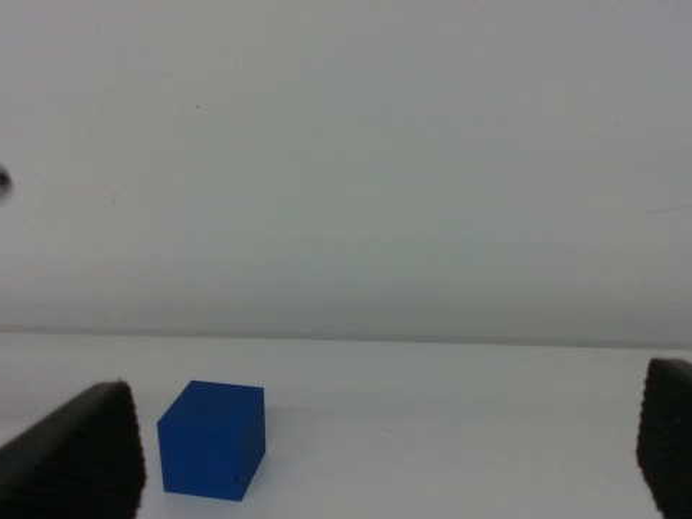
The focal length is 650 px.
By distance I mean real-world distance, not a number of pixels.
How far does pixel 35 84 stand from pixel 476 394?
463 millimetres

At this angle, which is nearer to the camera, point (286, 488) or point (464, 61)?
point (286, 488)

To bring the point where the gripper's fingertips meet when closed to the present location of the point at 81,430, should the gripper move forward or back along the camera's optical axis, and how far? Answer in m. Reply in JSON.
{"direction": "back", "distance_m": 0.017}

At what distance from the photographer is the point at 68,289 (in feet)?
2.129

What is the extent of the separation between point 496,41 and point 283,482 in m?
0.391

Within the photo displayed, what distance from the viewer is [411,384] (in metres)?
0.540

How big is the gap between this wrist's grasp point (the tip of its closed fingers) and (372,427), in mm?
372

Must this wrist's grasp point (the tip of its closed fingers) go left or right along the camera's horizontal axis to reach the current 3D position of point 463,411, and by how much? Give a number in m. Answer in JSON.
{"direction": "right", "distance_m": 0.081}

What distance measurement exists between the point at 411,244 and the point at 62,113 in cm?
33.6

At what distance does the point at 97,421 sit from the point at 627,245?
595 millimetres

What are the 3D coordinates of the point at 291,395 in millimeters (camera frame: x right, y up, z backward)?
(-43, -109, -520)

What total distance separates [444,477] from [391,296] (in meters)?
0.238

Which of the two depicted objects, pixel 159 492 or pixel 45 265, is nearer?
pixel 159 492

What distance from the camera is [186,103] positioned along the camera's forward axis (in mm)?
579

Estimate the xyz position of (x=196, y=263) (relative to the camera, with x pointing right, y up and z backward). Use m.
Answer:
(-0.145, -0.004, -0.636)

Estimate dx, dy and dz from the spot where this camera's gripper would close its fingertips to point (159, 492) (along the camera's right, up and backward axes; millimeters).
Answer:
(-126, -112, -290)

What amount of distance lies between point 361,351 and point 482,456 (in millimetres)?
174

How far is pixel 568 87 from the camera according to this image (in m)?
0.563

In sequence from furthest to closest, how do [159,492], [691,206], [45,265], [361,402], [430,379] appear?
[45,265], [691,206], [430,379], [361,402], [159,492]

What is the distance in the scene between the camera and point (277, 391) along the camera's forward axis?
0.527 m

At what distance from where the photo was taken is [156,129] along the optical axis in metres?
0.589

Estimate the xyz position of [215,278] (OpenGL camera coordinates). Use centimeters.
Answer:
(-12.8, -1.9, -64.1)

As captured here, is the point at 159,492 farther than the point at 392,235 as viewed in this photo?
No

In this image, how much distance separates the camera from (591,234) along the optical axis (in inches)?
24.06

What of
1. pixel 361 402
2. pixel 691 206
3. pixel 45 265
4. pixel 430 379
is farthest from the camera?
pixel 45 265

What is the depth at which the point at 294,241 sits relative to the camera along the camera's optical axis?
0.624 meters

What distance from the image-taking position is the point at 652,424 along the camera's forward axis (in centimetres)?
11.2
